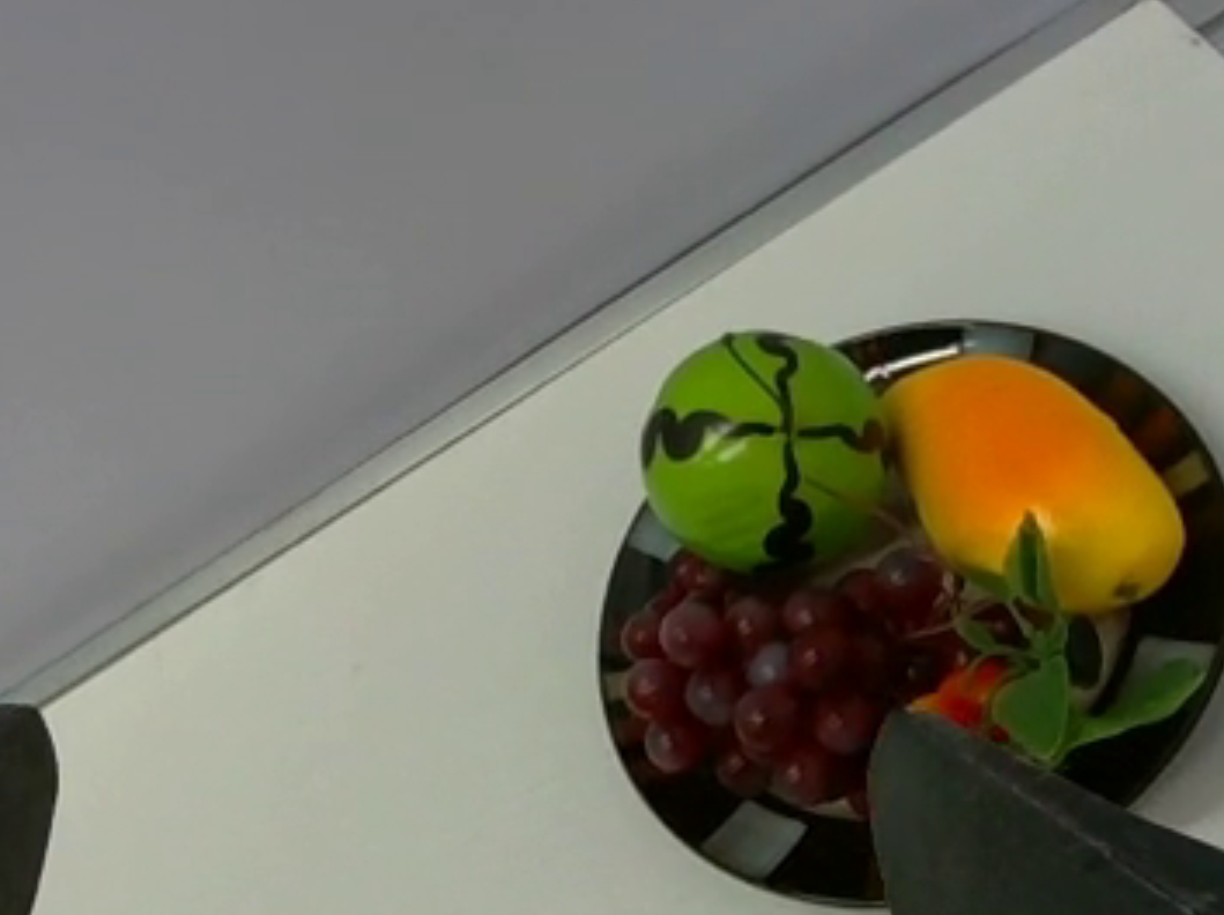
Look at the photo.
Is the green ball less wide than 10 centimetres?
yep

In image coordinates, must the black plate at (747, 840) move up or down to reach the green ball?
up

